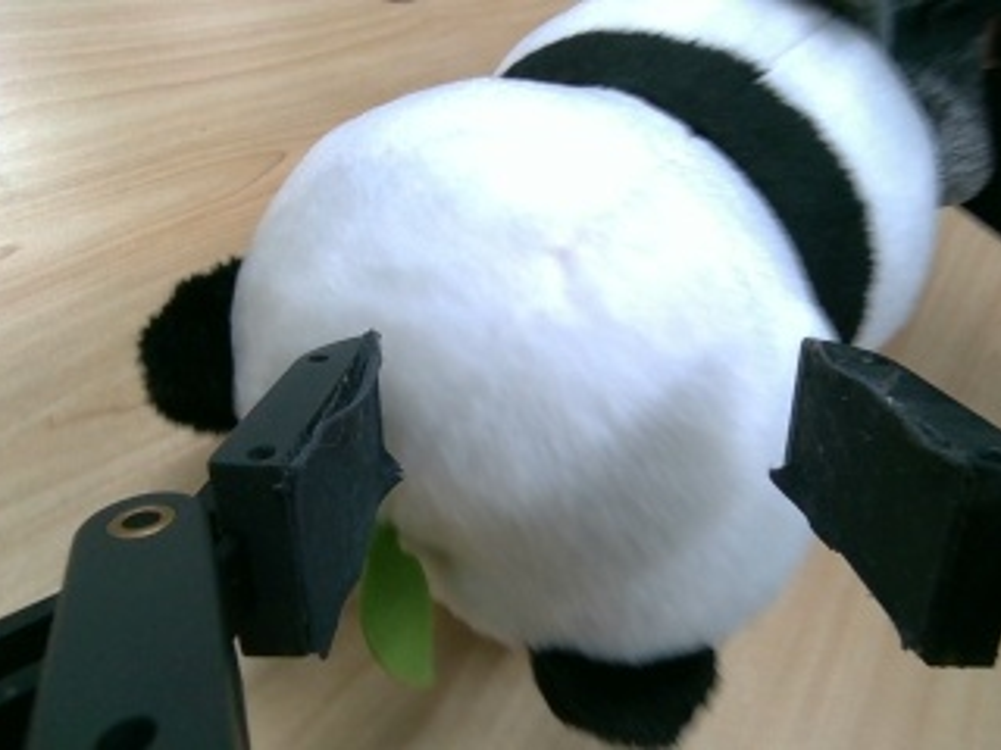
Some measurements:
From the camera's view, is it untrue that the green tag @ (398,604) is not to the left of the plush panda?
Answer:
yes
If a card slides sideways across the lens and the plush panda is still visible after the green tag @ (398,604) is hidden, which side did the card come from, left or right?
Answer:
left
